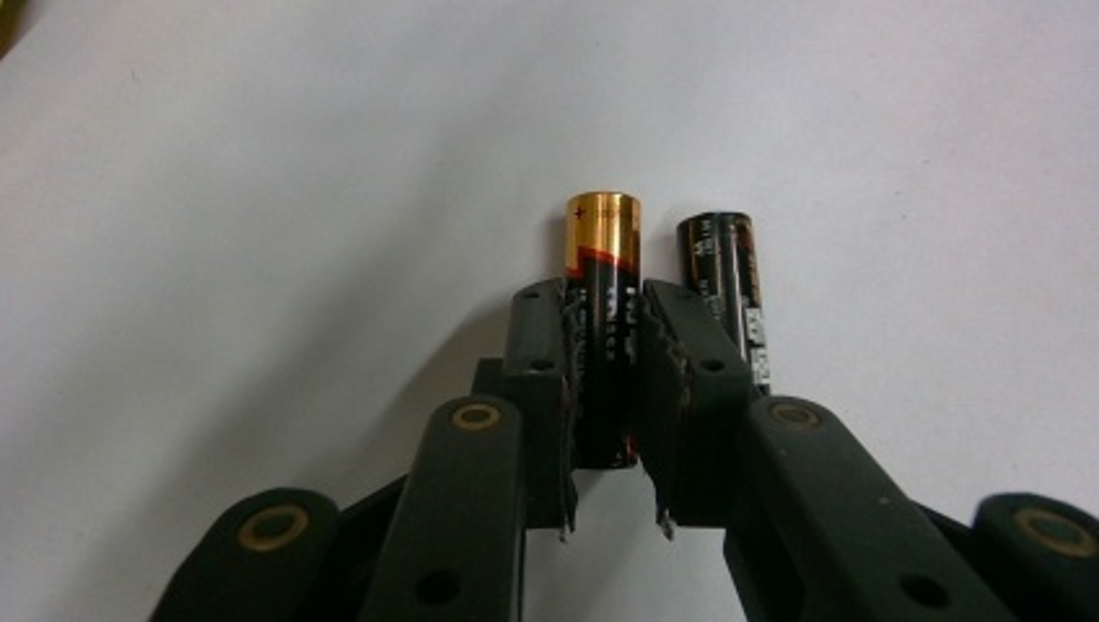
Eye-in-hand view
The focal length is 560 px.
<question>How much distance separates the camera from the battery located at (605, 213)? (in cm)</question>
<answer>The battery located at (605, 213) sits about 9.0 centimetres away.</answer>
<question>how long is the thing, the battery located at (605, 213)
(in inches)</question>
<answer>That's around 1.7 inches.</answer>
